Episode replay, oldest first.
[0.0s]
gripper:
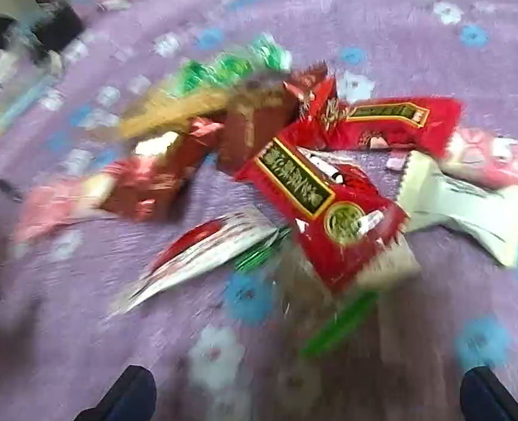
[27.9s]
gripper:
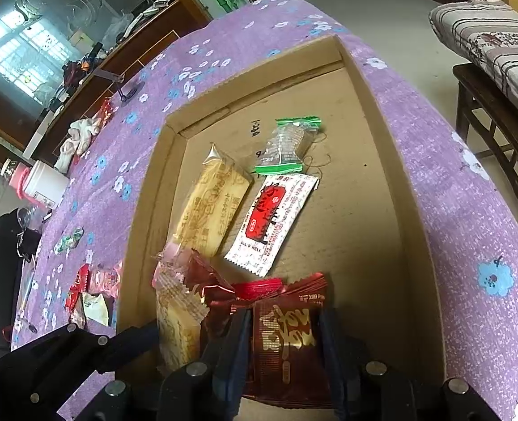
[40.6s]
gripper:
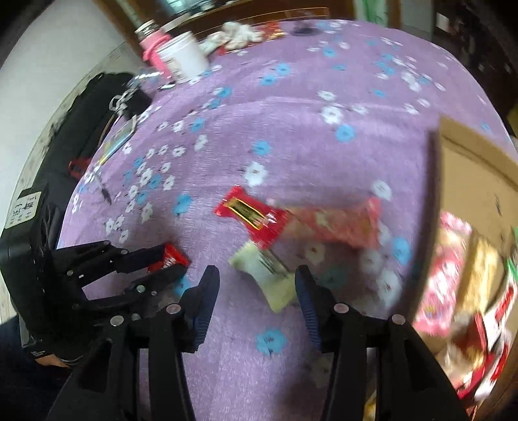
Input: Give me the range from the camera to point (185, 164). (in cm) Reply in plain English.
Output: The distance between the lens and point (185, 164) is 23.3 cm.
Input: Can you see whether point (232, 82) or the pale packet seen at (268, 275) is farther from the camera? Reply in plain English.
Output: Of point (232, 82) and the pale packet seen at (268, 275), the one farther from the camera is point (232, 82).
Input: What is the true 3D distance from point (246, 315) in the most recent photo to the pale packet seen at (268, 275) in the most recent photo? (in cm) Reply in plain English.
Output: The segment joining point (246, 315) in the most recent photo and the pale packet seen at (268, 275) in the most recent photo has a length of 3.8 cm.
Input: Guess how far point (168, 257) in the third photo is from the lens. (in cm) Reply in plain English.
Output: From the lens, point (168, 257) in the third photo is about 17.5 cm away.
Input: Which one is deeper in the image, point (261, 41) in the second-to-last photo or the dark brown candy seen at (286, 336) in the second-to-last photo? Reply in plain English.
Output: Of the dark brown candy seen at (286, 336) in the second-to-last photo and point (261, 41) in the second-to-last photo, the more remote from the camera is point (261, 41) in the second-to-last photo.
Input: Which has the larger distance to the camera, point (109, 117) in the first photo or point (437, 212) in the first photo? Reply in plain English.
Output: Given point (109, 117) in the first photo and point (437, 212) in the first photo, the farther one from the lens is point (109, 117) in the first photo.
